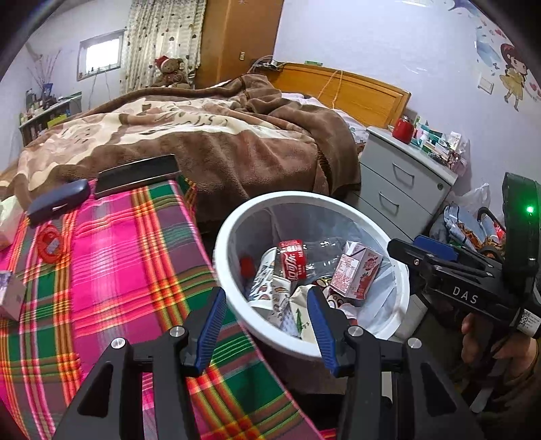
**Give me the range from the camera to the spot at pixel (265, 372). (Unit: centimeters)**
14.0 cm

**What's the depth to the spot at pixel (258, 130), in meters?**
0.664 m

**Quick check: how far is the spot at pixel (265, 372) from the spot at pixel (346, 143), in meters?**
0.787 m

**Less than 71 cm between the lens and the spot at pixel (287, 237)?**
yep

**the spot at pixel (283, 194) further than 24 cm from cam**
yep

